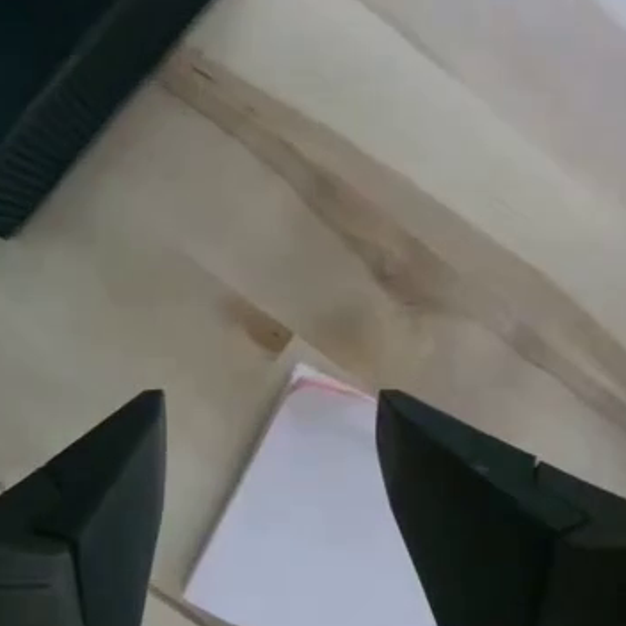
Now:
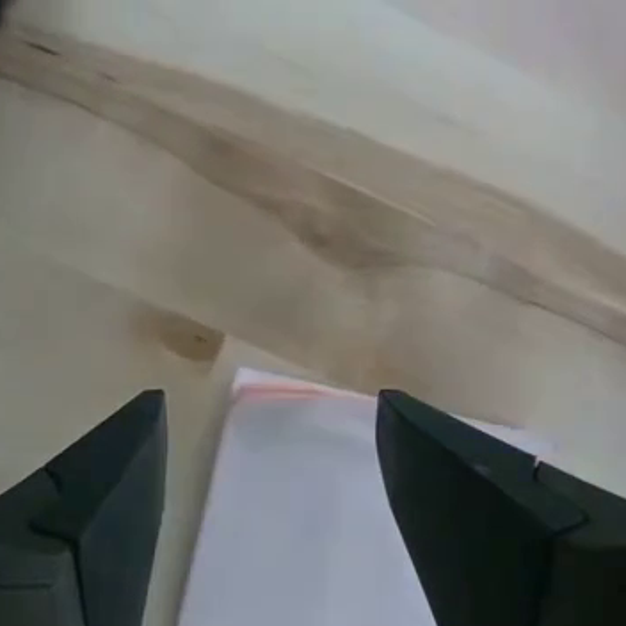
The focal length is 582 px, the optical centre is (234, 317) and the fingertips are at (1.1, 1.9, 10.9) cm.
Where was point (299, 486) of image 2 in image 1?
[325, 468]
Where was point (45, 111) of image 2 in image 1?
[193, 124]
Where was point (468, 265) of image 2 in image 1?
[496, 324]
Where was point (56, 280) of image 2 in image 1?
[172, 262]
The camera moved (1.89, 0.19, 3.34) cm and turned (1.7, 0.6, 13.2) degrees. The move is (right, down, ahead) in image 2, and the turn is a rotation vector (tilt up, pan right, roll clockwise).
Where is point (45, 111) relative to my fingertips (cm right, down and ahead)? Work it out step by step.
Same point in image 1: (193, 124)
Lens distortion: small
With the camera's turn undone = (193, 124) rotated by (-1.7, -0.6, -13.2) degrees = (147, 158)
Shift in x = 147 - 45 = 102 px
Pixels from centre = 147 - 234 = -87 px
Depth = (focal length × move right - pixels from centre × move ahead) / shift = (582 × 1.89 - (-87) × 3.34) / 102 = (1099.98 - (-290.58)) / 102 = 1390.56 / 102 = 13.6 cm
Right of the camera = (x - centre x) × depth / focal length = (45 - 234) × 13.6 / 582 = -4.4 cm
Down from the camera = (y - centre y) × depth / focal length = (111 - 317) × 13.6 / 582 = -4.8 cm
Offset = (right, down, depth) - fingertips = (-4.4, -4.8, 13.6) - (1.1, 1.9, 10.9) = (-5.5, -6.7, 2.7) cm
Would the fingertips close on that exact spot? no
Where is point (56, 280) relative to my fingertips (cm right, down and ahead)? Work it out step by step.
Same point in image 1: (172, 262)
Lens distortion: small
With the camera's turn undone = (172, 262) rotated by (-1.7, -0.6, -13.2) degrees = (157, 295)
Shift in x = 157 - 56 = 101 px
Pixels from centre = 157 - 234 = -77 px
Depth = (focal length × move right - pixels from centre × move ahead) / shift = (582 × 1.89 - (-77) × 3.34) / 101 = (1099.98 - (-257.18)) / 101 = 1357.16 / 101 = 13.4 cm
Right of the camera = (x - centre x) × depth / focal length = (56 - 234) × 13.4 / 582 = -4.1 cm
Down from the camera = (y - centre y) × depth / focal length = (280 - 317) × 13.4 / 582 = -0.9 cm
Offset = (right, down, depth) - fingertips = (-4.1, -0.9, 13.4) - (1.1, 1.9, 10.9) = (-5.2, -2.8, 2.5) cm
Would the fingertips close on that exact spot? no
